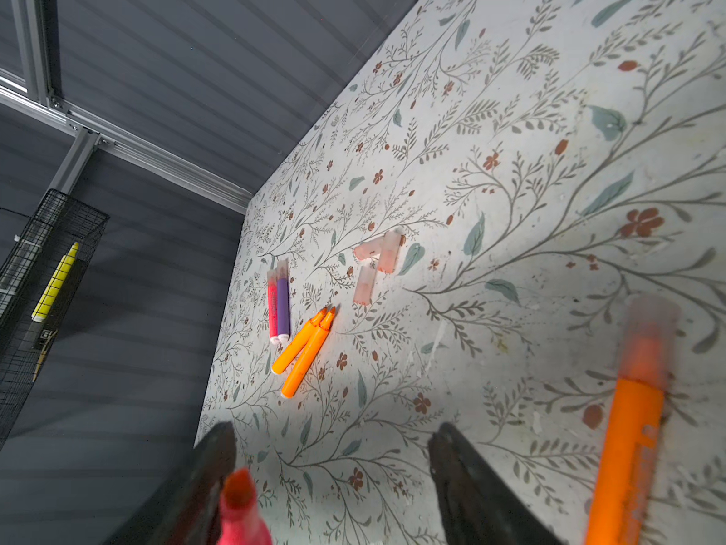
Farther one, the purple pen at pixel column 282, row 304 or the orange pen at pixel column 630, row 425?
The purple pen

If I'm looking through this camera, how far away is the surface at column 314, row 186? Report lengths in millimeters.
500 mm

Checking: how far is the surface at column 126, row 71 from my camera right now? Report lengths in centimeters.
53.7 cm

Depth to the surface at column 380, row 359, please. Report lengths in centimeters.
27.4 cm

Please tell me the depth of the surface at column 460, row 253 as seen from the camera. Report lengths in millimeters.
245 mm

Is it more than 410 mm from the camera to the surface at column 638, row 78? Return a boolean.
False

